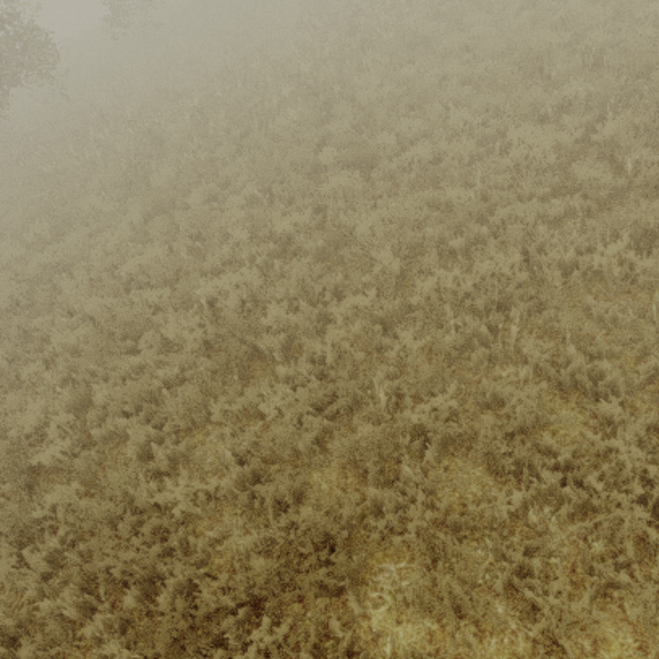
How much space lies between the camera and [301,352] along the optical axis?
6.66 meters

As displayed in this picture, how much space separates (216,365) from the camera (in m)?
6.25

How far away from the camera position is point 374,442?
4906 millimetres

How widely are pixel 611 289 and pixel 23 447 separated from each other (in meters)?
7.69

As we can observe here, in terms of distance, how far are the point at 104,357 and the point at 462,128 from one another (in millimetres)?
6989

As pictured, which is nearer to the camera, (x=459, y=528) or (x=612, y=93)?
(x=459, y=528)

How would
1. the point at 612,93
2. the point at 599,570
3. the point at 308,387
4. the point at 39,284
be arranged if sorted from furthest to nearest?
the point at 39,284 → the point at 612,93 → the point at 308,387 → the point at 599,570

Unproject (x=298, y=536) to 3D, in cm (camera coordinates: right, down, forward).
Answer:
(-29, 185, 455)

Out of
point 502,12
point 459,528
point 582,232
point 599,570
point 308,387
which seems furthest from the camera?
point 502,12

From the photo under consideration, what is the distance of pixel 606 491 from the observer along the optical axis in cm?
433

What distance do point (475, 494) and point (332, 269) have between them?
3.92 meters

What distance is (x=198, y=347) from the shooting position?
7.00 m

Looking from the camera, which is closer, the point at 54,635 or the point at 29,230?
the point at 54,635

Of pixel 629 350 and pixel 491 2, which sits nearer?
pixel 629 350

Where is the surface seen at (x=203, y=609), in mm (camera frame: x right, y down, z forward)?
(-1055, 2318, 4129)

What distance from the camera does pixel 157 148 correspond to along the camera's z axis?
13110 mm

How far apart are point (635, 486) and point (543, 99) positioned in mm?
6170

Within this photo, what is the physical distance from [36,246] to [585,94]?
34.7ft

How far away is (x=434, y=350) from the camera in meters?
5.67

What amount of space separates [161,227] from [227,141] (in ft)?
9.96

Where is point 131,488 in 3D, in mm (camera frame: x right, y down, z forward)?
(-2242, 1794, 5601)

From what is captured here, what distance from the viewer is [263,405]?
5.83 metres

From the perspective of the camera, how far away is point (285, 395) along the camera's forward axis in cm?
594
